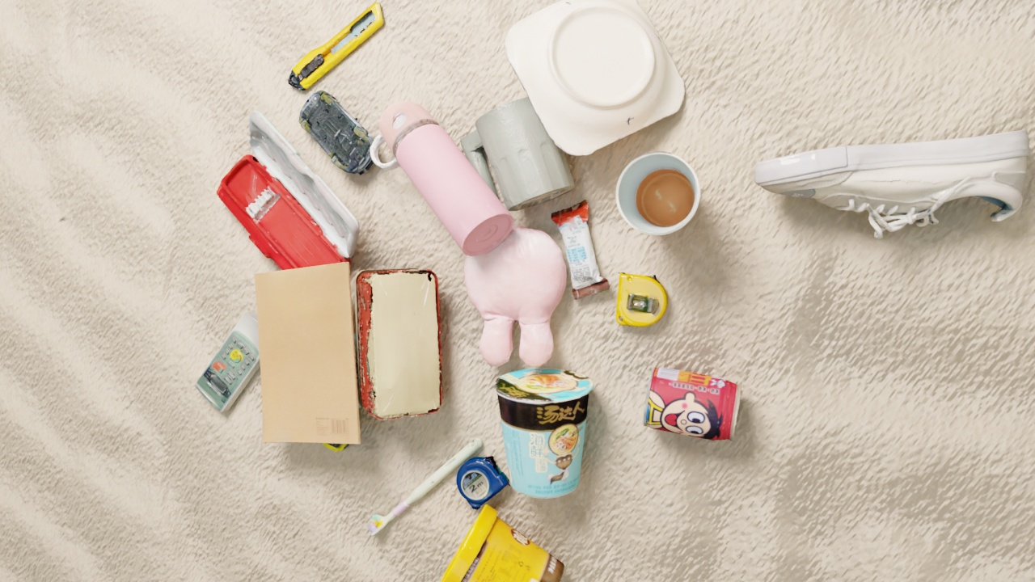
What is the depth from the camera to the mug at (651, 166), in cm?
75.0
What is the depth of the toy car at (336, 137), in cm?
89.8
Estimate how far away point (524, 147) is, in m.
0.780
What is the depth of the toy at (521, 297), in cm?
83.6
